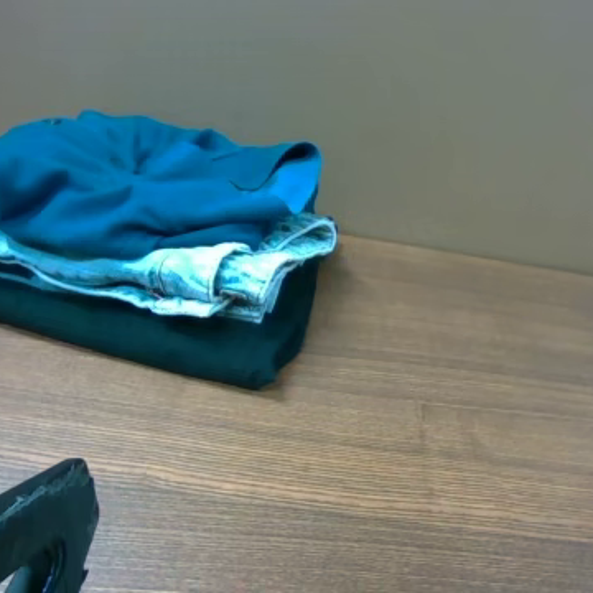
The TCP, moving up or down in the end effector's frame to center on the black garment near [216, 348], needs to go 12 centimeters down.
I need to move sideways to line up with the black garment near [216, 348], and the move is 10 centimeters to the left.
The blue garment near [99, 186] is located 36 centimeters from the end effector's fingertips.
